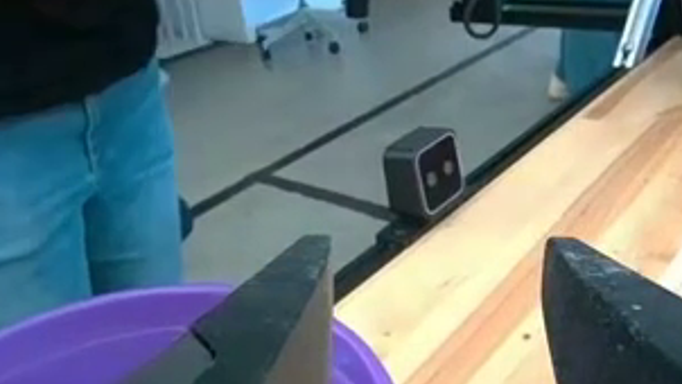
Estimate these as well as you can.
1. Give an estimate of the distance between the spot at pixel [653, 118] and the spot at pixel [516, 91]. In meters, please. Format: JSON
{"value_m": 2.673}
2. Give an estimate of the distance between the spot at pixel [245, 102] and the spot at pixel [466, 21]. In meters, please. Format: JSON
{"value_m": 2.780}
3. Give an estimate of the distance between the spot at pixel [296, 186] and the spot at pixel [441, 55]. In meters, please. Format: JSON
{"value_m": 1.534}
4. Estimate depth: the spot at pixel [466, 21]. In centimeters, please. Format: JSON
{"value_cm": 89.6}
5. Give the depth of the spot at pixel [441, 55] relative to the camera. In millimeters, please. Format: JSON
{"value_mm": 3825}
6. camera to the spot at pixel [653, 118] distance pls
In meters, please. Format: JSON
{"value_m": 0.564}
